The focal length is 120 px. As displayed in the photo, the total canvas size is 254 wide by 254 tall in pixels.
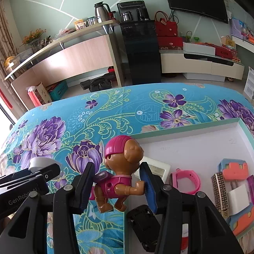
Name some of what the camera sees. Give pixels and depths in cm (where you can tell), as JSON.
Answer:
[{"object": "black toy car", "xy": [142, 224], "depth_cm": 11.7}, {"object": "white charger", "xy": [238, 199]}, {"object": "pink helmet", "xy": [114, 146], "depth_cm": 10.7}, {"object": "black cabinet", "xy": [142, 50], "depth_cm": 100.1}, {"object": "pink watch", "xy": [188, 180], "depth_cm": 16.8}, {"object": "patterned lighter", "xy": [219, 193]}]

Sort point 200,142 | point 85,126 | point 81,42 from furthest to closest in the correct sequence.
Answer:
point 81,42 → point 85,126 → point 200,142

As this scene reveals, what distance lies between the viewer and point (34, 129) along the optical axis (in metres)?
0.348

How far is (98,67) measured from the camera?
1.300 metres

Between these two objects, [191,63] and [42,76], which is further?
[42,76]

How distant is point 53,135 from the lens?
1.012 ft

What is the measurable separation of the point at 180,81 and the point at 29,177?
1486 mm

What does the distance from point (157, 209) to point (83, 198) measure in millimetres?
49

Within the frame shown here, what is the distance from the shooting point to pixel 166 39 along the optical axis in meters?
1.035

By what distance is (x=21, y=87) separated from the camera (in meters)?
1.008

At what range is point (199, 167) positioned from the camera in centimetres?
18.0

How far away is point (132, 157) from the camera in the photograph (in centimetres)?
9.9

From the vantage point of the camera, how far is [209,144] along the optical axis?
20.4 centimetres

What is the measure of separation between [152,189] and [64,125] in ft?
1.074

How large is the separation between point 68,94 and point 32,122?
1.257 meters

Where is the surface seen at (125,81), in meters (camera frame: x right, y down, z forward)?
(-0.010, -0.547, 1.370)

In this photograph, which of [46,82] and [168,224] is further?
[46,82]

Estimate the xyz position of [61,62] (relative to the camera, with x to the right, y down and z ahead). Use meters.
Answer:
(-0.805, -0.843, 1.191)
